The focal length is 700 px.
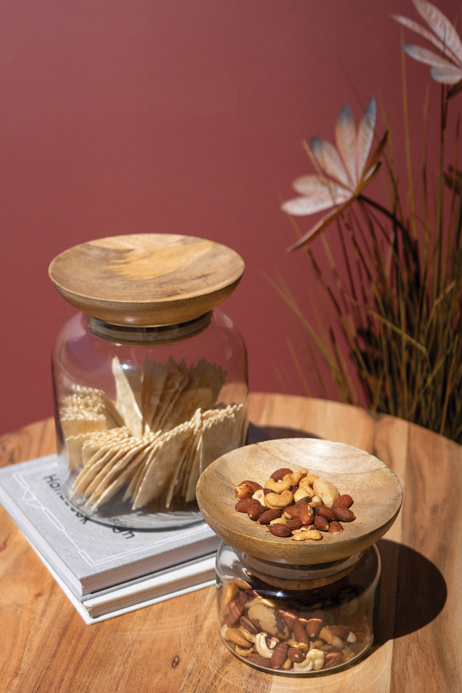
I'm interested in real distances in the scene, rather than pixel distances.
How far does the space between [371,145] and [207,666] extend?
0.99 m

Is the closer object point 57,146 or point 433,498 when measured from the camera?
point 433,498

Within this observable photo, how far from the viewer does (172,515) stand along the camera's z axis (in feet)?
2.94

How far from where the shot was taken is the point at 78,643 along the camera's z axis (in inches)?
30.9

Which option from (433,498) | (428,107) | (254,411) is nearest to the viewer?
(433,498)

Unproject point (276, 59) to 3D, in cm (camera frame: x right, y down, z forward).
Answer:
(11, -68, 166)

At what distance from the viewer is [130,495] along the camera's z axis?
0.88 m

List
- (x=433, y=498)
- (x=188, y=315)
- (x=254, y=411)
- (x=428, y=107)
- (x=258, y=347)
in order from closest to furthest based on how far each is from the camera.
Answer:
1. (x=188, y=315)
2. (x=433, y=498)
3. (x=254, y=411)
4. (x=428, y=107)
5. (x=258, y=347)

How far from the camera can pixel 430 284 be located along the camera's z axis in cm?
154

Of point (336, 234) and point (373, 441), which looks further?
point (336, 234)

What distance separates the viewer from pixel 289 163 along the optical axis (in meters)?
1.75

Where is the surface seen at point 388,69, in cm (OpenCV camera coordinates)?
(37, -65, 164)

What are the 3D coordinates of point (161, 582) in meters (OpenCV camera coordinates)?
(-0.08, 0.28, 0.85)

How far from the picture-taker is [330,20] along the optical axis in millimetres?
1614

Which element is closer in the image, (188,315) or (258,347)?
(188,315)

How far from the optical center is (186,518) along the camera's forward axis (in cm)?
90

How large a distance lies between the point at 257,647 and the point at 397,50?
1.39 meters

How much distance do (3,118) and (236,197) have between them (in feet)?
1.95

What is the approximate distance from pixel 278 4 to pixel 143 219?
598 mm

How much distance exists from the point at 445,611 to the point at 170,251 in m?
0.59

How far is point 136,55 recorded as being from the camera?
1.65m

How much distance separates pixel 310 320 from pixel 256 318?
0.14 m

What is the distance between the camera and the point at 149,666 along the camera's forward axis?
0.75 metres
